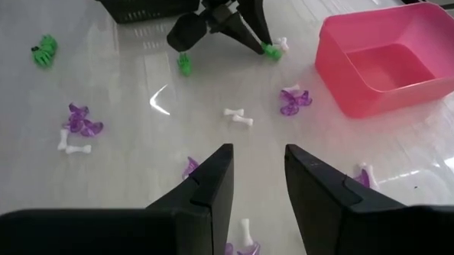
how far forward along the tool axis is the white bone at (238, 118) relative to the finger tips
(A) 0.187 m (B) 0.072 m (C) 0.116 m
(A)
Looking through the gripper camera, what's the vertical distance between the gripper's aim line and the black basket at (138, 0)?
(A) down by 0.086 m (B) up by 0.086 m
(B)
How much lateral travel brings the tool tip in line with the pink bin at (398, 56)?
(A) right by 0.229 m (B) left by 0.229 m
(A)
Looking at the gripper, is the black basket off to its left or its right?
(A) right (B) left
(B)
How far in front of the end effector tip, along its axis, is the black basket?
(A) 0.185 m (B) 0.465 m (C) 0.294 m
(C)
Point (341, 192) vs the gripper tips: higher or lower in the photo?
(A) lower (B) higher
(A)
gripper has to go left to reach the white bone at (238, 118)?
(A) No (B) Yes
(B)
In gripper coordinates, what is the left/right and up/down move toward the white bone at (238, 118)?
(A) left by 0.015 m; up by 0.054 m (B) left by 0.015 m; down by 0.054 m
(B)
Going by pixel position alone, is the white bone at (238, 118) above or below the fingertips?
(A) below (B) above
(B)
